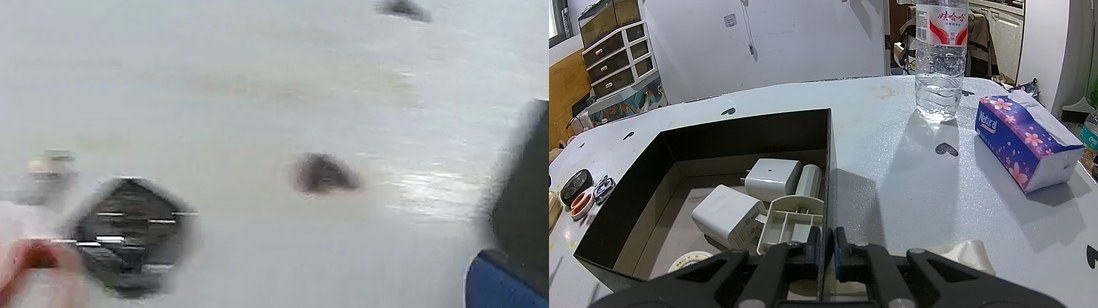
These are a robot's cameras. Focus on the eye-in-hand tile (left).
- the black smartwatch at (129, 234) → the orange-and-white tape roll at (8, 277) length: 1.9 inches
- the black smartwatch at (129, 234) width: 1.6 inches
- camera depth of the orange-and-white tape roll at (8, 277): 9.3 inches
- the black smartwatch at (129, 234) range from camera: 10.2 inches
